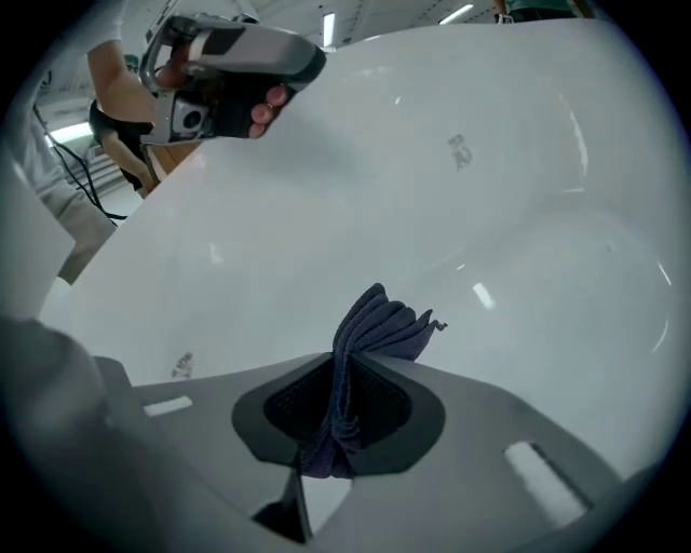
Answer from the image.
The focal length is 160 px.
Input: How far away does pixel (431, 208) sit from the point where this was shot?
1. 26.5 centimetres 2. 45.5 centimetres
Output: 1.
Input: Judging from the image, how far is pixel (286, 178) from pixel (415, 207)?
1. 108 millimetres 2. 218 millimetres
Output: 2.
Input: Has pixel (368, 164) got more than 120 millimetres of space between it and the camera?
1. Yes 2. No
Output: 1.
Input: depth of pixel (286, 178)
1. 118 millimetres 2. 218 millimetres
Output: 2.
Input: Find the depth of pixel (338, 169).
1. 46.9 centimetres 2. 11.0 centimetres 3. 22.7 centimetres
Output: 3.
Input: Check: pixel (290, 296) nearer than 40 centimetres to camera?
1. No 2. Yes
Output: 2.
